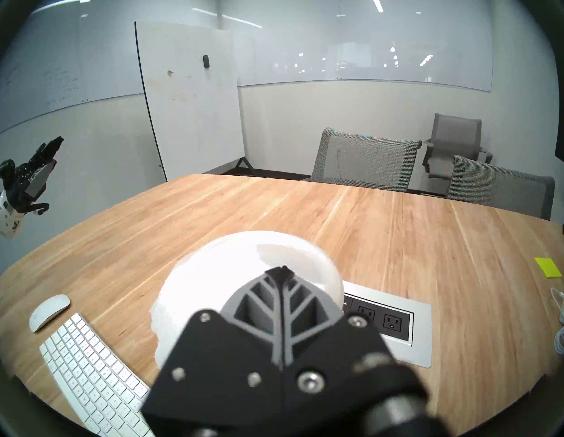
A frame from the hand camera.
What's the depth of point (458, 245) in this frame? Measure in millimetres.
477 millimetres
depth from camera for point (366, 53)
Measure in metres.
1.90 metres
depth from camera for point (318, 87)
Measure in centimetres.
226 centimetres
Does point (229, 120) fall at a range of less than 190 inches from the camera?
yes
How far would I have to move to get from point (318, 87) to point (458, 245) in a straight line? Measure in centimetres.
233 centimetres
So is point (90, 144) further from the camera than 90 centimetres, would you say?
yes
